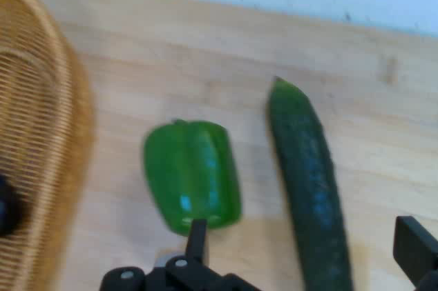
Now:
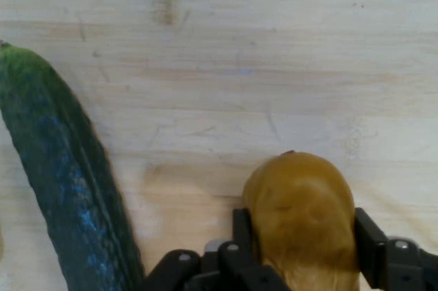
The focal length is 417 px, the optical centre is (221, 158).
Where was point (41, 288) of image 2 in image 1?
[262, 249]
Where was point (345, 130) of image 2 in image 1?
out of view
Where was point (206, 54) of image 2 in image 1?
[416, 109]
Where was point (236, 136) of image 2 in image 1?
[429, 171]
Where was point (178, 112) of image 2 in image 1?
[387, 146]
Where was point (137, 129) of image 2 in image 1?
[352, 152]
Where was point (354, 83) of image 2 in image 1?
out of view
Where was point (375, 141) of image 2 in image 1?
out of view
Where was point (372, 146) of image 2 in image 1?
out of view
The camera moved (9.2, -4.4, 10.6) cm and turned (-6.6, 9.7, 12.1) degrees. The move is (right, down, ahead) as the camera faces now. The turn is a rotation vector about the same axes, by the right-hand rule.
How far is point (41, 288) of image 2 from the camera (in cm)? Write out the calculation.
Match in image 1: (262, 249)
Lens distortion: small
Corrected for the turn = (262, 249) rotated by (6.6, -9.7, -12.1) degrees = (204, 197)
Shift in x = 204 - 41 = 163 px
Pixels from centre = 204 - 221 = -17 px
Depth = (focal length · move right - pixels from centre · move ahead) / shift = (417 · 9.2 - (-17) · 10.6) / 163 = (3836.4 - (-180.2)) / 163 = 4016.6 / 163 = 24.6 cm
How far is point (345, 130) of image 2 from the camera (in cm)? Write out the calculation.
Match in image 1: out of view, so can't triangulate
Estimated depth ≈ 23.7 cm
